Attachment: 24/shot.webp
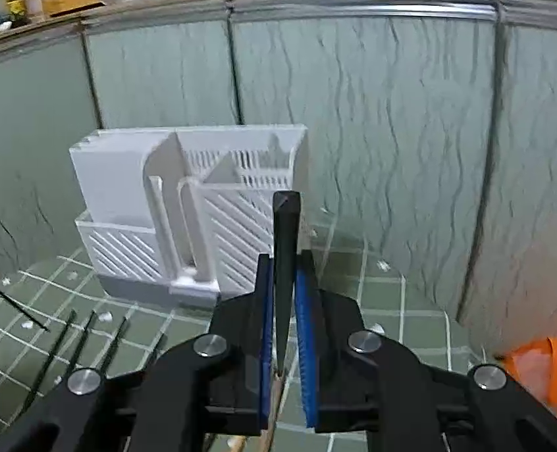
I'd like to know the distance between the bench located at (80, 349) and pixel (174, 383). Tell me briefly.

~38.2 cm

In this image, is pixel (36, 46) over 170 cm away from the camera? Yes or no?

no

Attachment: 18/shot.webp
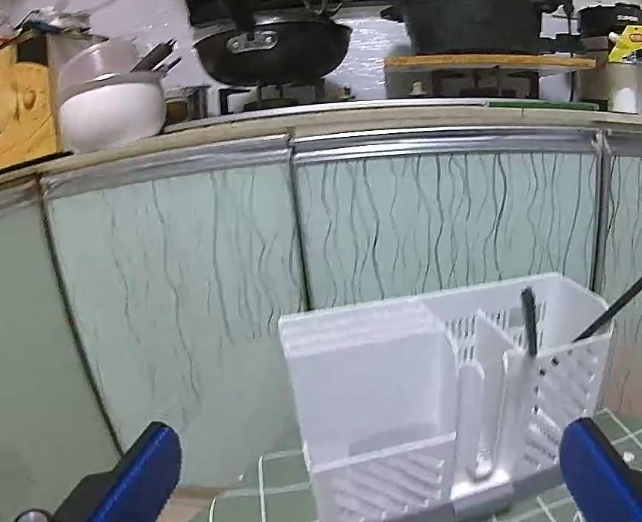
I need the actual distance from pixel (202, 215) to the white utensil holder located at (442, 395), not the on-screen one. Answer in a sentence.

It comes to 48.4 cm.

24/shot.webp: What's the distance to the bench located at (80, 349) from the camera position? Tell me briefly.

About 38.6 cm from the camera.

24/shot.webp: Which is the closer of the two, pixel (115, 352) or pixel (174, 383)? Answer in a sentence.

The closer one is pixel (174, 383).

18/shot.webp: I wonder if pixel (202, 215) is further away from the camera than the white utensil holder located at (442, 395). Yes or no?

yes

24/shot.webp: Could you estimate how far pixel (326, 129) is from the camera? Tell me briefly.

Approximately 66.4 cm.

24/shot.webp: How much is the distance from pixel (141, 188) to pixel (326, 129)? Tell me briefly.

~38.1 cm

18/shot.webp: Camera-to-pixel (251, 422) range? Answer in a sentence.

I'd say 78.3 cm.

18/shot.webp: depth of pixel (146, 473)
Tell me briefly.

Roughly 8.8 cm.

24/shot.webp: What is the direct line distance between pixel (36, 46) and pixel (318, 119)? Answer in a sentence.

I'd say 66.0 cm.

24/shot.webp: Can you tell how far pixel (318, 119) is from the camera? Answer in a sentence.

It's roughly 66.2 cm from the lens.

